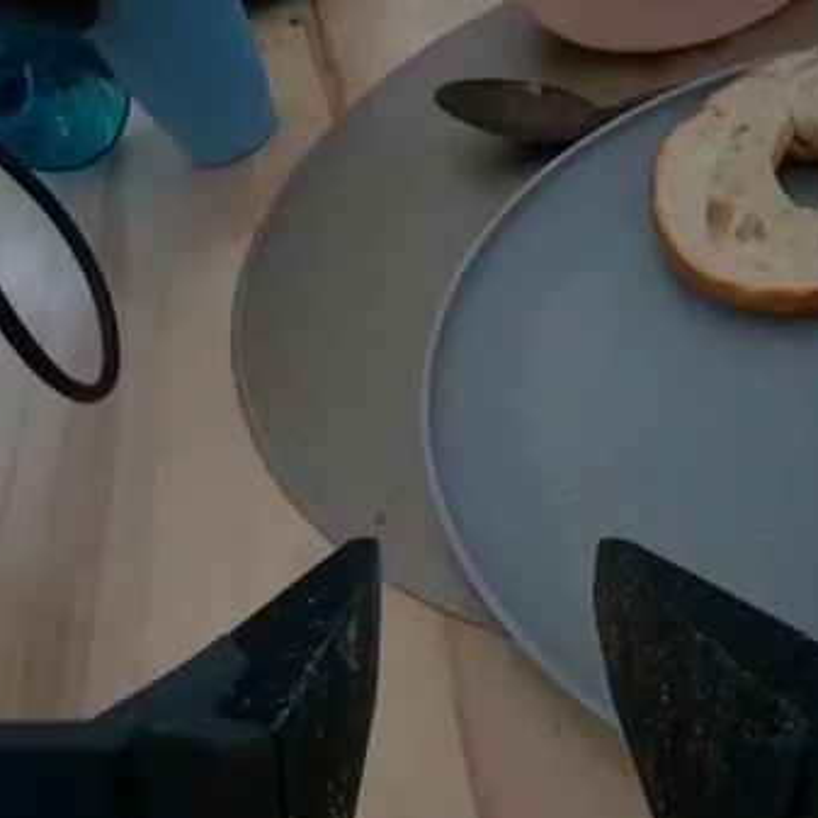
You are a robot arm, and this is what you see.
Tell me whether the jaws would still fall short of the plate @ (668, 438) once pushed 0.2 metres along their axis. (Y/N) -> N
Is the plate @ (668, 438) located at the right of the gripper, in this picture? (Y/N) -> Y
